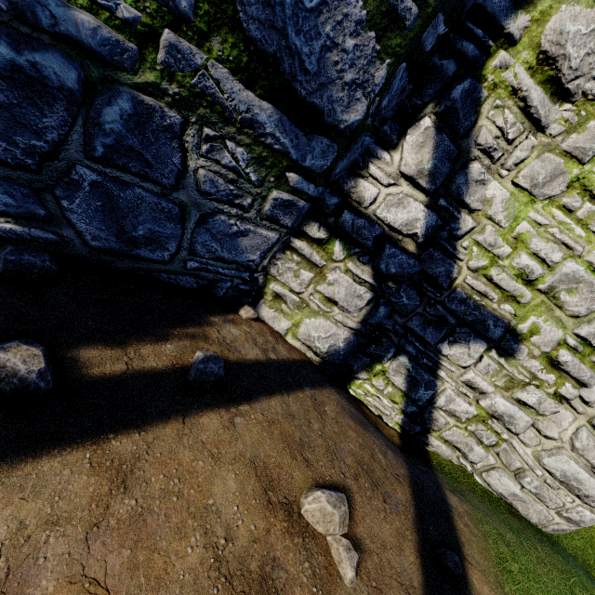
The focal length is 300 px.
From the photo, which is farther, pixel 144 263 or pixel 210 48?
pixel 144 263

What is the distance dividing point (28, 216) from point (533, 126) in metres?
4.62

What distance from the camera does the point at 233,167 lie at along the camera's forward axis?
2.54 meters

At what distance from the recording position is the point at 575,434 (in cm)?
358

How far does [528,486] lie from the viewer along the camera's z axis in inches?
152

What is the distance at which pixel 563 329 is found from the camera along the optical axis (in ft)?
11.4

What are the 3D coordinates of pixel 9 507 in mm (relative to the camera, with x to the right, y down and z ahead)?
(-1255, 915, 1298)

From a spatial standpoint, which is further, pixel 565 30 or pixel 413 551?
pixel 565 30

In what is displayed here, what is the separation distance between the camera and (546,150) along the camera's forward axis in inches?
122

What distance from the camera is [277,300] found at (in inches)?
154

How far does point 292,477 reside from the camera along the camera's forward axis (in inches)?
85.2

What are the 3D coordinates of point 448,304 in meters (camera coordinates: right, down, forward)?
(1.83, 0.08, 3.61)

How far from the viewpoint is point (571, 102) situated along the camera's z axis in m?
2.94

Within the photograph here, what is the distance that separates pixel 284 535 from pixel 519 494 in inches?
152

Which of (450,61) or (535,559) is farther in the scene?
(535,559)

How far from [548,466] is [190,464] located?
4382 mm

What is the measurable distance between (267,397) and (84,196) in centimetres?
218

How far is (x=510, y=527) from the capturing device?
3.43 meters

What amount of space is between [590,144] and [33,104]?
15.3 feet

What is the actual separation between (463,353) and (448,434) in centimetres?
130

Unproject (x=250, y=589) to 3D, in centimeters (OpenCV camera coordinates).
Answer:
(-24, 152, 154)

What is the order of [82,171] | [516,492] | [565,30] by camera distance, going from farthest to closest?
[516,492], [565,30], [82,171]

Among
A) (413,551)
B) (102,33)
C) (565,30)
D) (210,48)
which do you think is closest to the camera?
(102,33)
